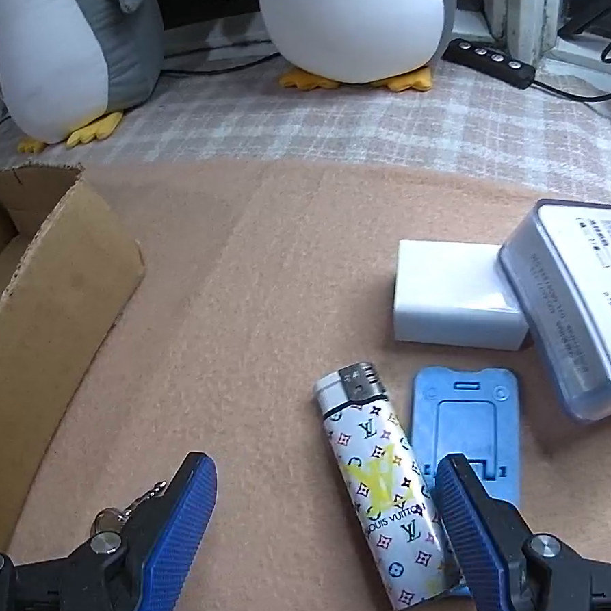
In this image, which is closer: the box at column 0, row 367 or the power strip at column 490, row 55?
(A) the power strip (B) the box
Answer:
B
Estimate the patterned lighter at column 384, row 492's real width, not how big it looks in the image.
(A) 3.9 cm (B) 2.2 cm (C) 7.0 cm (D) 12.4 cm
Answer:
B
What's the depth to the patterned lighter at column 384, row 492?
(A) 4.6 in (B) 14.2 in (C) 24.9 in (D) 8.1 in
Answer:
A
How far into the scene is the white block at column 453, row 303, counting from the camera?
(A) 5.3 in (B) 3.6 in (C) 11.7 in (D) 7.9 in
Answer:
A
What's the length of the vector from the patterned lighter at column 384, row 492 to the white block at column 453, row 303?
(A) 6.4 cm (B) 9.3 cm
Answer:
A
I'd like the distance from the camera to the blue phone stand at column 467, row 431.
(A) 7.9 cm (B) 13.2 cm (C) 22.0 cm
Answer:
B
